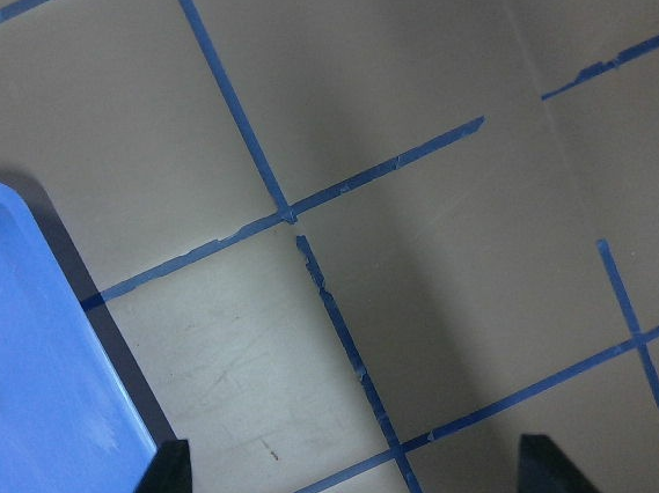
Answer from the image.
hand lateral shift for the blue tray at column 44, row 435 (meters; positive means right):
-0.244
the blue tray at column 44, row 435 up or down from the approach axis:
down
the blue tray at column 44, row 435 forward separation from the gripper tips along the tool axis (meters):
0.296
